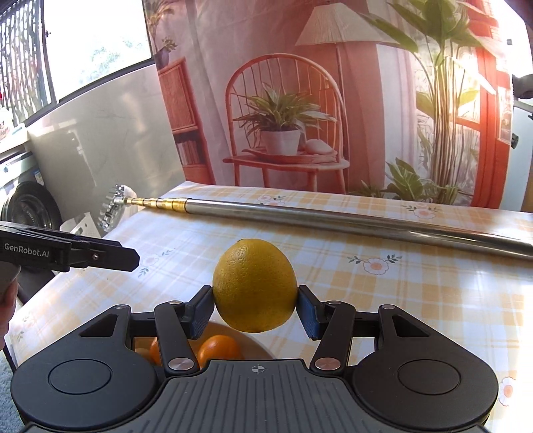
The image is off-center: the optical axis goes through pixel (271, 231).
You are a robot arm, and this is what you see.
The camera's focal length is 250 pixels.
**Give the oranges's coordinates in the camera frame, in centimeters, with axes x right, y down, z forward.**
(-2.9, 9.1, 17.8)

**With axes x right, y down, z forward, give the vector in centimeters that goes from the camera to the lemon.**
(0.0, 2.5, 11.7)

